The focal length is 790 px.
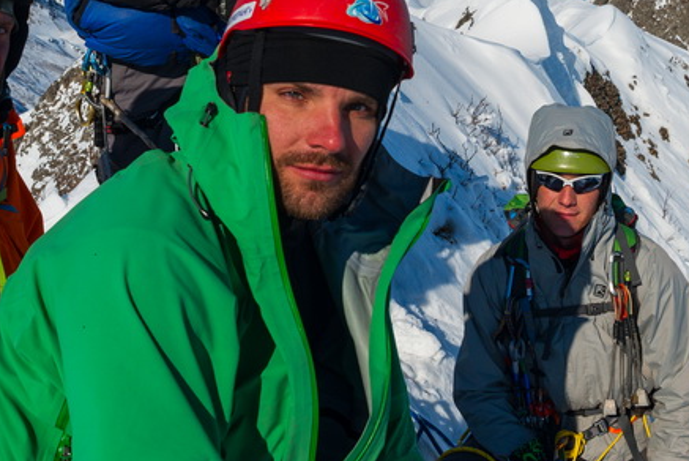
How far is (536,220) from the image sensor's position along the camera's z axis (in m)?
4.91

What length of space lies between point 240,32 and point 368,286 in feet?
2.95

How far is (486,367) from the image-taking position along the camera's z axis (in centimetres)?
496

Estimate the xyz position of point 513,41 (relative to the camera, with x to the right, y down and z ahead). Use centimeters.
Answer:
(411, -459, 1862)

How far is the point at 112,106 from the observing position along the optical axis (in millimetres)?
5377

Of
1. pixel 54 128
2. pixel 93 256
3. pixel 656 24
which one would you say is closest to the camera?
pixel 93 256

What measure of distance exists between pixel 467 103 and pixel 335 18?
37.9ft

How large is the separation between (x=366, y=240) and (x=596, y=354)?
9.10 ft

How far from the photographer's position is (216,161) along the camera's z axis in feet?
7.13

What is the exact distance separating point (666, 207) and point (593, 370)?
13.7 meters

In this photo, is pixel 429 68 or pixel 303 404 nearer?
pixel 303 404

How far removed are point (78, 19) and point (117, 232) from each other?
3.14 meters

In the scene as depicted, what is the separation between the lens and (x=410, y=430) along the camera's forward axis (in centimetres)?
327

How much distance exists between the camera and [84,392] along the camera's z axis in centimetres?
201

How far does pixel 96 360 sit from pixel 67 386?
0.11m

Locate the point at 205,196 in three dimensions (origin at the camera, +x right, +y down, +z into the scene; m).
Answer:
(-0.37, -0.10, 2.20)

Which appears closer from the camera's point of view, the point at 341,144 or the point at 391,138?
the point at 341,144

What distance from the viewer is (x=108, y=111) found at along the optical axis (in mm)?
5459

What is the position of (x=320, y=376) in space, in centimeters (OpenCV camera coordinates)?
(-7, 50, 291)

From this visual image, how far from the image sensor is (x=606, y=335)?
4823mm

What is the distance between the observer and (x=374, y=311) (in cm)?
258

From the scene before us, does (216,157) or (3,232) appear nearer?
(216,157)

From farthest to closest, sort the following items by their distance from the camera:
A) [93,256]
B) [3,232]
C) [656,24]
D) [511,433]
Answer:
[656,24] → [511,433] → [3,232] → [93,256]
